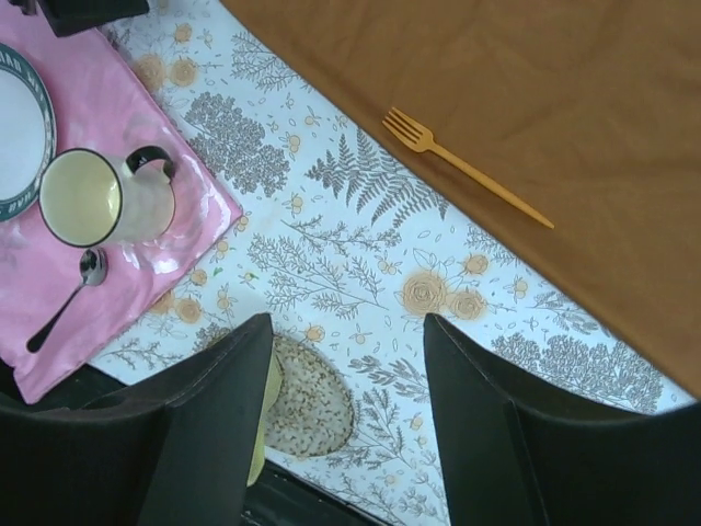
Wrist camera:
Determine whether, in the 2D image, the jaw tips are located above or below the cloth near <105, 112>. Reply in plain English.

In the 2D image, the jaw tips are below the cloth near <105, 112>.

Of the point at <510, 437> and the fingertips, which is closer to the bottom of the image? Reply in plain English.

The point at <510, 437> is closer to the bottom edge than the fingertips.

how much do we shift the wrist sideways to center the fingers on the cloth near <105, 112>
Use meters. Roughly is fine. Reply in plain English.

Lining my fingers up with the cloth near <105, 112> takes a sideways move of 0.26m to the left.

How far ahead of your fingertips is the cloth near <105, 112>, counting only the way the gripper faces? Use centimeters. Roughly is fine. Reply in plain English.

Along the tool axis, the cloth near <105, 112> sits beyond the tool tip by 33cm.

